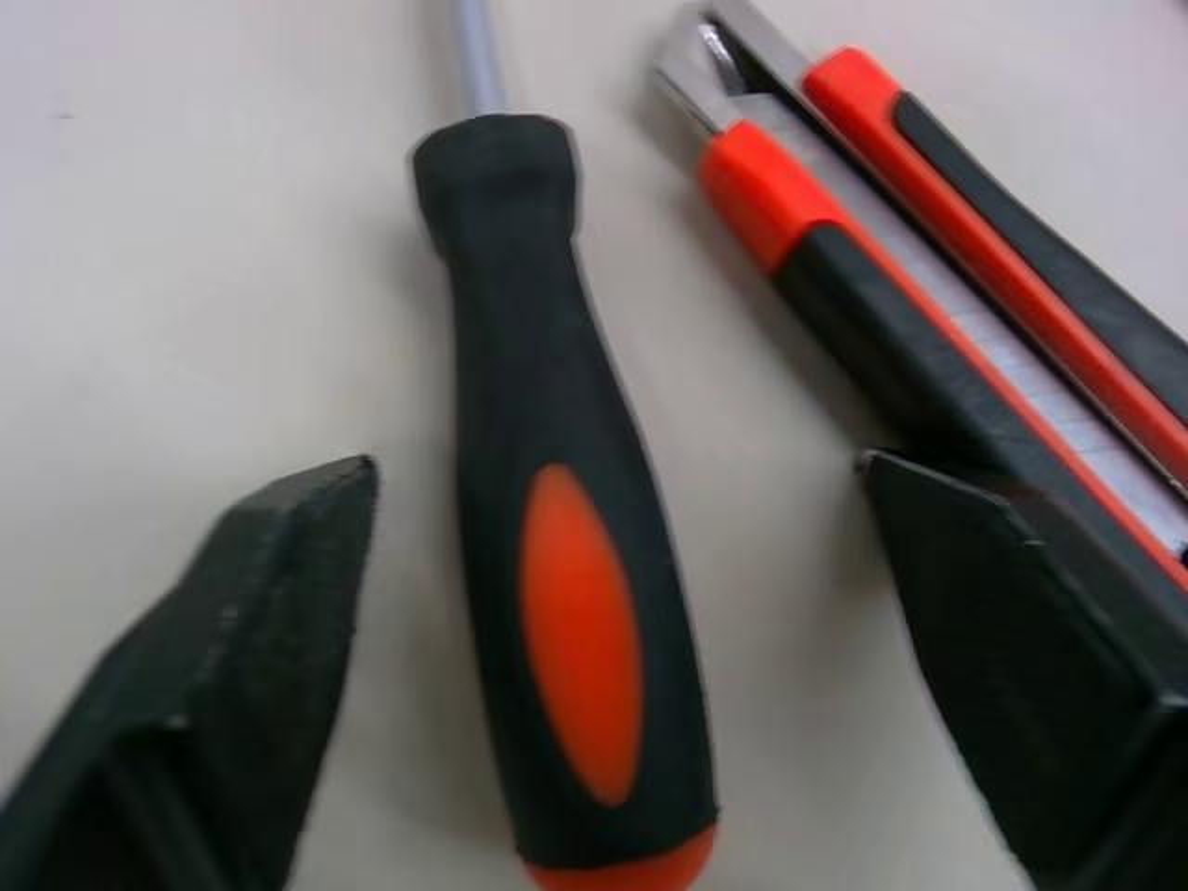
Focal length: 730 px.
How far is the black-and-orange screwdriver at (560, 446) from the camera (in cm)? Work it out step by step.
Physical span ≈ 2.2 cm
Opposite edges: (457, 463), (637, 434)
Span in pixels = √((637 - 457)² + (463 - 434)²) = 182 px
Depth = focal length × physical span / span in pixels = 730 × 2.2 / 182 = 8.8 cm
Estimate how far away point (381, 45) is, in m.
0.121
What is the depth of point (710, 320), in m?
0.107
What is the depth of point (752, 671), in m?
0.095
